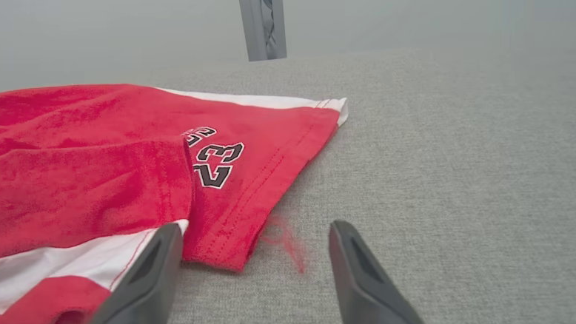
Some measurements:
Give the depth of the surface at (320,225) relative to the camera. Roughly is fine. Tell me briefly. Roughly 18 centimetres.
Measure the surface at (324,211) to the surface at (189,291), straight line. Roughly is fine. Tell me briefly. About 8 centimetres.
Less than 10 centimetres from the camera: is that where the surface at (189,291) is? no
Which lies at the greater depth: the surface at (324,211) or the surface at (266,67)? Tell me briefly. The surface at (266,67), it's more distant.
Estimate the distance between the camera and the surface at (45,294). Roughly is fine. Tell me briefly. I'd say 13 centimetres.
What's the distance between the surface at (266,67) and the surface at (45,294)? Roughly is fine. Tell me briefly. ~28 centimetres
